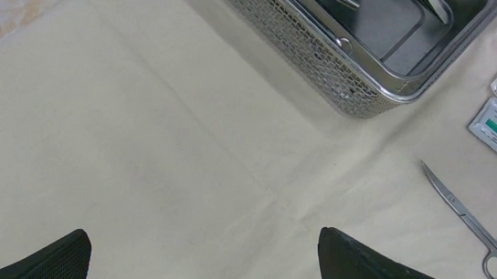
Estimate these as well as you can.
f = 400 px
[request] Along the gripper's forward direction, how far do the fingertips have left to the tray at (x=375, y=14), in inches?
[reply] 12.3 inches
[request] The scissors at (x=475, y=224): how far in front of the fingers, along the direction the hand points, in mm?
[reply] 132 millimetres
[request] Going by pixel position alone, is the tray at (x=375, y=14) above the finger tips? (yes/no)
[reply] yes
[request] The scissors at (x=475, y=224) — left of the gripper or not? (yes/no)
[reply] no
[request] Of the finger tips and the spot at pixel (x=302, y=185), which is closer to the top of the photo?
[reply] the spot at pixel (x=302, y=185)
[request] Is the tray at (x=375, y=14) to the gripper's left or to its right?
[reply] right
